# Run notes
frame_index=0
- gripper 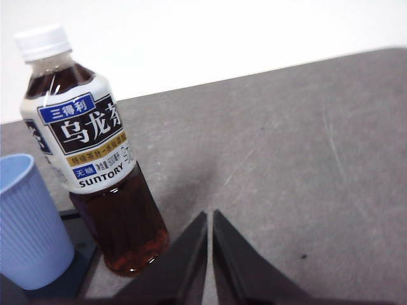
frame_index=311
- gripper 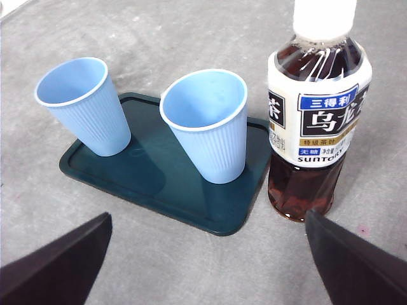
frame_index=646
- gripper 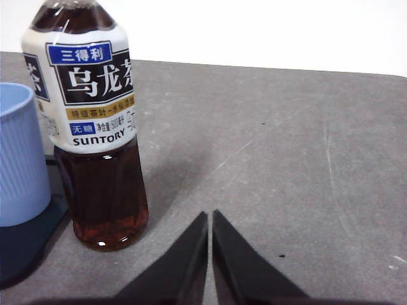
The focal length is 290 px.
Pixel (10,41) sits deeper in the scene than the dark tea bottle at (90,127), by 19.8 in.
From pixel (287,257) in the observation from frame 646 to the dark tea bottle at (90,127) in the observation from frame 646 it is 7.5 in.
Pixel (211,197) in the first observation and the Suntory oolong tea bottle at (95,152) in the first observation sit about 6.8 in from each other.
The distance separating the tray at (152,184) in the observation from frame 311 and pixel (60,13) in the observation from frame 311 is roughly 24.0 in.
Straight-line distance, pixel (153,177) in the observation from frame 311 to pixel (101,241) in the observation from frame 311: 9.6 in.
